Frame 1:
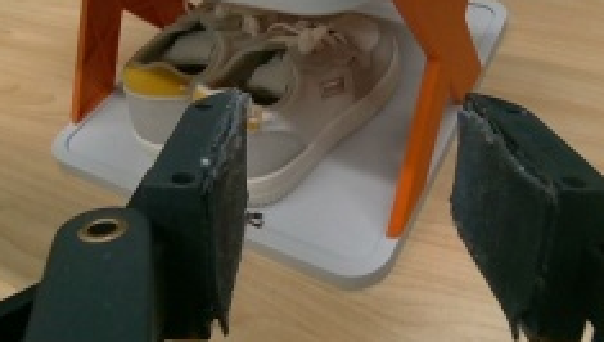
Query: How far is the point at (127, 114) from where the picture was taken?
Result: 38.3 cm
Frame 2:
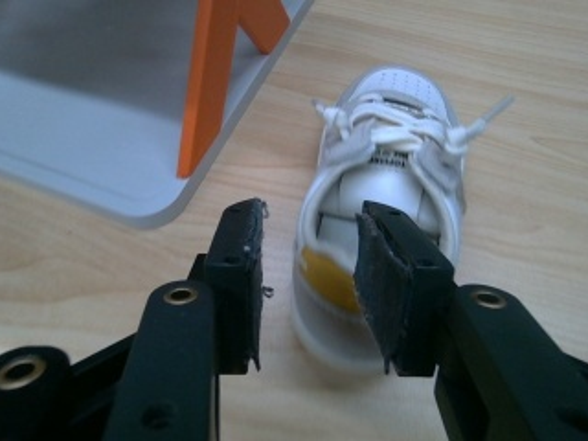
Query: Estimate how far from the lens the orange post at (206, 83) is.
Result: 19.0 cm
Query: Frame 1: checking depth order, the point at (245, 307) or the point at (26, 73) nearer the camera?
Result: the point at (245, 307)
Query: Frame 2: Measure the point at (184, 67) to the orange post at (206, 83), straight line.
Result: 7.7 cm
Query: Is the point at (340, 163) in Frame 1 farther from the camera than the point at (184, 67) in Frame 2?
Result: yes
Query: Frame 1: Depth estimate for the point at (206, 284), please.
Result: 7.9 cm
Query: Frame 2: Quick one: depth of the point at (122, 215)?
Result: 19.9 cm
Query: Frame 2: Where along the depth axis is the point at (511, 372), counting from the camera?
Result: 5.6 cm
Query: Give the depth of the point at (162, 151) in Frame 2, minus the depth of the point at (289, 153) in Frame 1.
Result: -8.1 cm
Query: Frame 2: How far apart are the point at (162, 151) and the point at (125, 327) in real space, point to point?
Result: 9.5 cm
